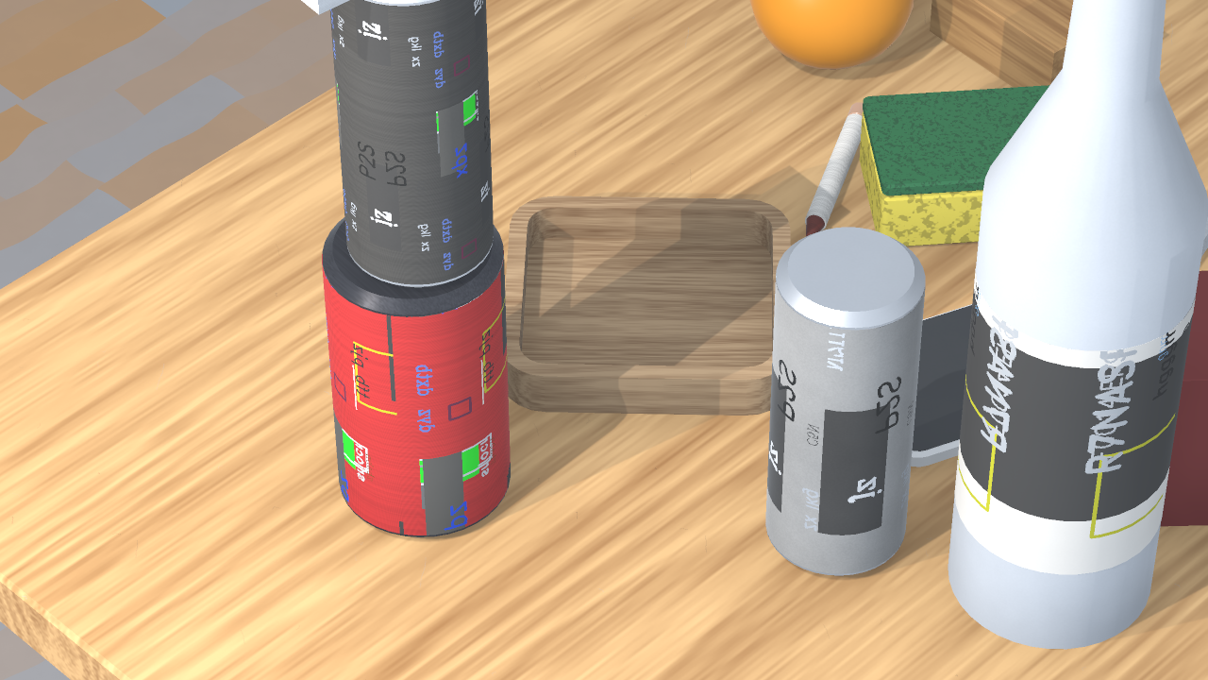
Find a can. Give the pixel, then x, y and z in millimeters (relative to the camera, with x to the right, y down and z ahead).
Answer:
[843, 399], at (85, 21, 1234)

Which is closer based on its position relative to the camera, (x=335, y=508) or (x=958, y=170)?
(x=335, y=508)

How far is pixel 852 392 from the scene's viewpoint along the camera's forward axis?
123.2 cm

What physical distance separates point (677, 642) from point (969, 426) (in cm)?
13.8

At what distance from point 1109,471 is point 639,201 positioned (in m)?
0.290

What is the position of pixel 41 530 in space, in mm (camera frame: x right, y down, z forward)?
(-214, 72, 1321)

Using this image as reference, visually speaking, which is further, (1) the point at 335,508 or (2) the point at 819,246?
(1) the point at 335,508

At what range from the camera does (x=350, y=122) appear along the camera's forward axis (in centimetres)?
119.4

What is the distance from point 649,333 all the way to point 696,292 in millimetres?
32

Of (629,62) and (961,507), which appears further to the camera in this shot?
(629,62)

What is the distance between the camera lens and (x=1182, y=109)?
1504mm

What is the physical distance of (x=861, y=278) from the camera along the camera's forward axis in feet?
4.016

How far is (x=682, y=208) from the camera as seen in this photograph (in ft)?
4.682

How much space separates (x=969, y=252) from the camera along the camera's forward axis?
1436mm

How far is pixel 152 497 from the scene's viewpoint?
133.4cm

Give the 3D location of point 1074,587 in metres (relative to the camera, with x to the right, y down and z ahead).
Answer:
(0.170, 0.089, 1.253)

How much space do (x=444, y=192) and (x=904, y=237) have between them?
28.9 cm

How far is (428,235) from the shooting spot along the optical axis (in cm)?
121.7
